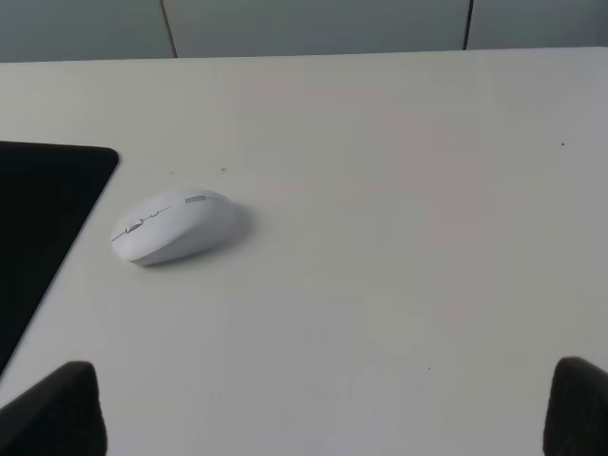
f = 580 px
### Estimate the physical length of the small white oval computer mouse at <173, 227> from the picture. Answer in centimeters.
10.6

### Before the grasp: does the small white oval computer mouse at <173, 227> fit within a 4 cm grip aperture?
No

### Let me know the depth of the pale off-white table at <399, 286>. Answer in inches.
17.8

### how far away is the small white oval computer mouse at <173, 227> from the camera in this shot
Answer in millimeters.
466

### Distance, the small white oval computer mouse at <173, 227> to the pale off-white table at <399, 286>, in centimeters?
18.6

